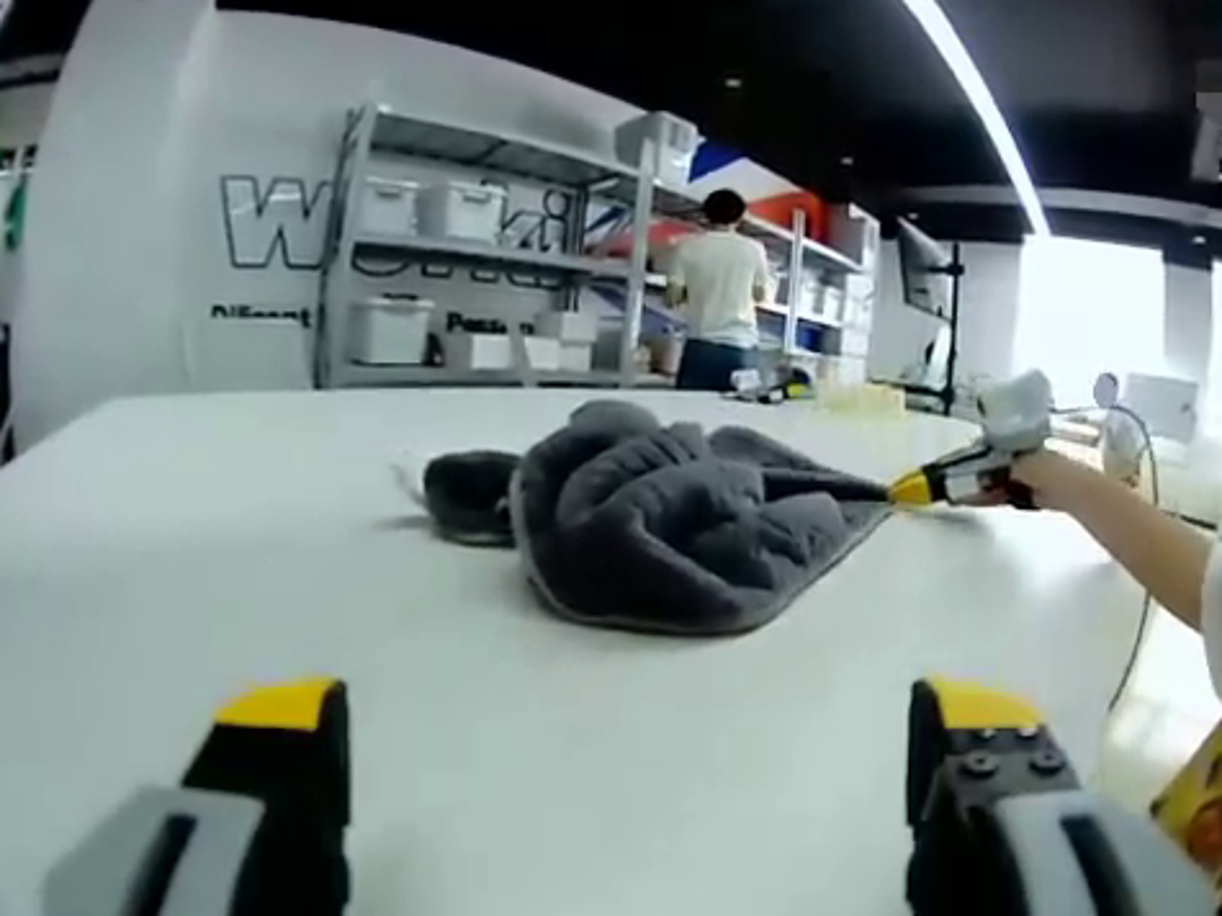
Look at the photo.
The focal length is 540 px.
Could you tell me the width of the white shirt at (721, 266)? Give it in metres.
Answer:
Somewhere near 0.41 m.
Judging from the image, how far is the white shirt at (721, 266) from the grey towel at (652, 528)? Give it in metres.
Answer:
About 2.44 m, straight-line.
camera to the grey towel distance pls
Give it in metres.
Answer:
I'd estimate 0.26 m.
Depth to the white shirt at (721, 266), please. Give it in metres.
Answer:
Somewhere near 2.52 m.
